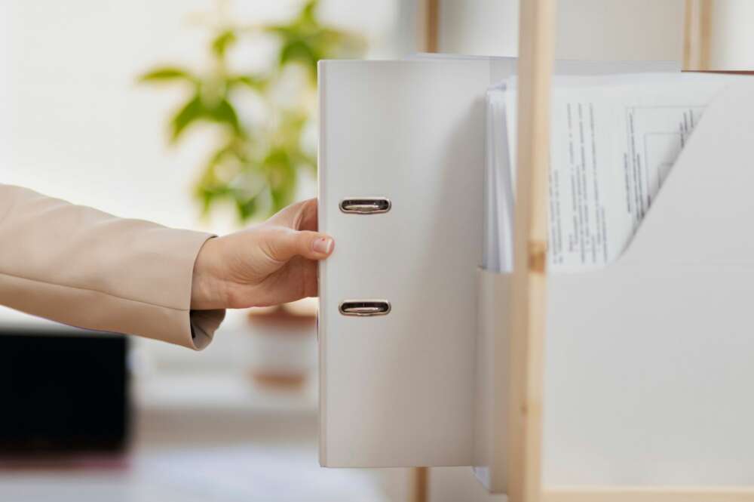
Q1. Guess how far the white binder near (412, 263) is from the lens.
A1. 37.2 inches.

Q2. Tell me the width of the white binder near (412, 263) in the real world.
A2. 10.8 inches.

